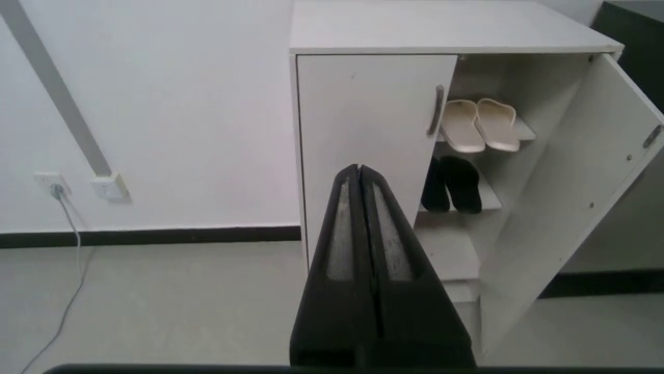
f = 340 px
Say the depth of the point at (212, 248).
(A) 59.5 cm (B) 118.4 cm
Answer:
B
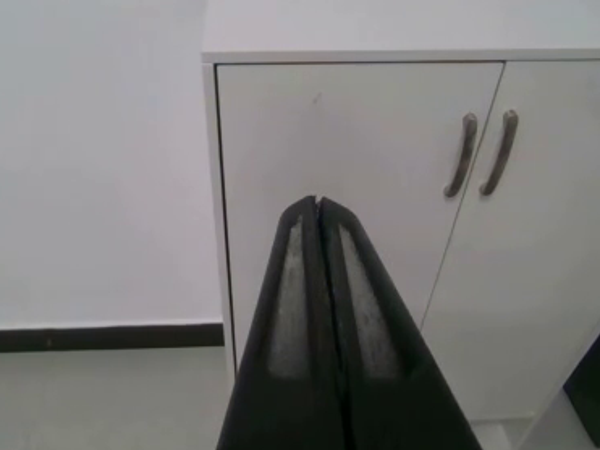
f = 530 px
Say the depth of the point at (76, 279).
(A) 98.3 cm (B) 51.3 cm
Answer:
A
